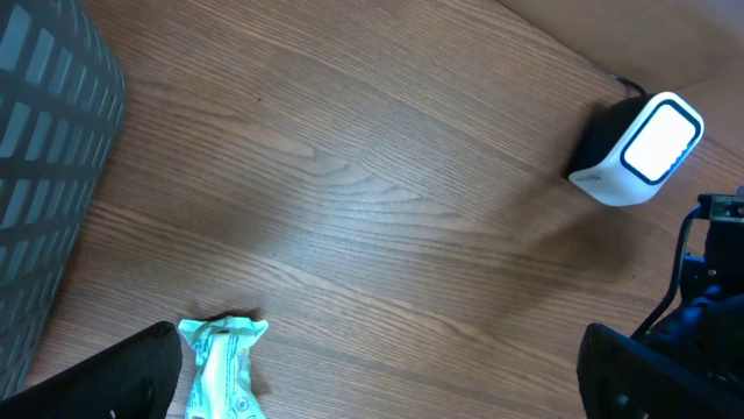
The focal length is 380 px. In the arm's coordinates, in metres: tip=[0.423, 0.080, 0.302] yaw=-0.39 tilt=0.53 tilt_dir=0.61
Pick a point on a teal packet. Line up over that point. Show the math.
Teal packet: pixel (221, 339)
Going straight down, the gripper lands at: (282, 237)
Gap right in the image ≈ -0.056 m
Gap up in the image ≈ -0.088 m
Image right, in the arm's axes = (cos(yaw), sin(yaw)) = (cos(-0.39), sin(-0.39)) = (0.925, -0.380)
Image up, in the arm's axes = (-sin(yaw), cos(yaw)) = (0.380, 0.925)
Move = gap right * image right + gap up * image up = -0.056 * (0.925, -0.380) + (-0.088) * (0.380, 0.925) = (-0.085, -0.060) m
Target = tip + move = (0.423, 0.080) + (-0.085, -0.060) = (0.338, 0.020) m
Distance to move = sqrt((-0.085)^2 + (-0.060)^2) = 0.104 m
Already lined up (within 0.02 m)? 0.104 >= 0.02, so no
